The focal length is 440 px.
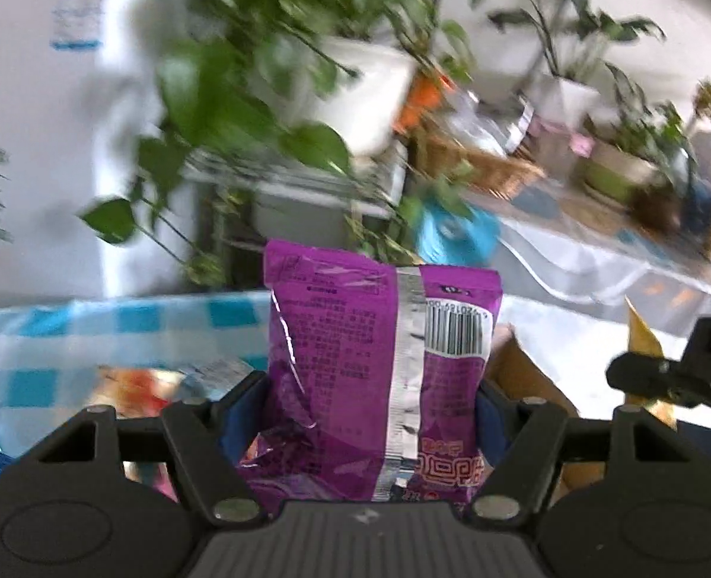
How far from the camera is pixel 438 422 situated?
12.3 cm

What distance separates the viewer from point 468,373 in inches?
4.99

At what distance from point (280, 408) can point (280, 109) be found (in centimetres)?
31.6

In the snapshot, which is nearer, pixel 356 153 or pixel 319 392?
pixel 319 392

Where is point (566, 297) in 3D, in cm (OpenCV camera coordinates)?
(28.9, 1.3, 56.0)

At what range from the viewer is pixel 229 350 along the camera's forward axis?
44.6cm

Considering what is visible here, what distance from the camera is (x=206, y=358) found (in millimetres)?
427

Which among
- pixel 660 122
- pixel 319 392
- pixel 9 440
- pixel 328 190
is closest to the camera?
pixel 319 392

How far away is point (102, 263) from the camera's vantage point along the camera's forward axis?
0.436m

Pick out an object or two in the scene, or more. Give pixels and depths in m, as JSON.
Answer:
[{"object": "purple packet", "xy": [376, 380], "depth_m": 0.126}, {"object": "plants", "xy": [275, 24], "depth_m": 0.321}]

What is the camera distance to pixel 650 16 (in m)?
0.602

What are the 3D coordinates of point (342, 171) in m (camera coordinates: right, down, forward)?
(-0.012, -0.103, 0.379)

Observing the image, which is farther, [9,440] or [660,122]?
[660,122]

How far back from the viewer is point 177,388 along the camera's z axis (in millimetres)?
339

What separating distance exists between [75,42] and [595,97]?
29.97 inches

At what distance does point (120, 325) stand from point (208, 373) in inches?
5.80

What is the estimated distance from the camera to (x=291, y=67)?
347mm

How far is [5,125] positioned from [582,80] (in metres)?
0.842
